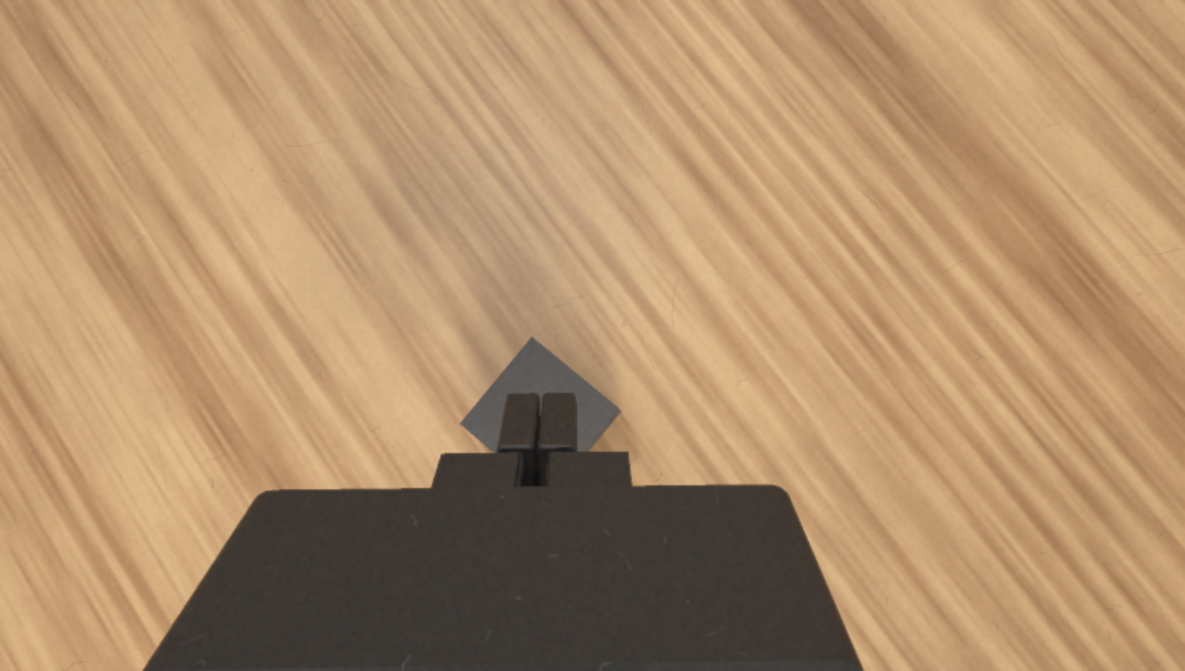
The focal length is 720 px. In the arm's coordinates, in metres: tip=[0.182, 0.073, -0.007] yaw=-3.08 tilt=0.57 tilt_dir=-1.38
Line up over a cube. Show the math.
Cube: at (540, 379)
Going straight down, the gripper lands at: (558, 434)
Gap right in the image ≈ -0.005 m
Gap up in the image ≈ 0.016 m
Image right, in the arm's axes = (cos(yaw), sin(yaw)) = (cos(-3.08), sin(-3.08)) = (-0.998, -0.062)
Image up, in the arm's axes = (-sin(yaw), cos(yaw)) = (0.062, -0.998)
Move = gap right * image right + gap up * image up = -0.005 * (-0.998, -0.062) + 0.016 * (0.062, -0.998) = (0.006, -0.016) m
New position = tip + move = (0.182, 0.073) + (0.006, -0.016) = (0.188, 0.057) m
Length of the move = sqrt(0.006^2 + (-0.016)^2) = 0.017 m
Lined up already (within 0.02 m)? 0.017 < 0.02, so yes
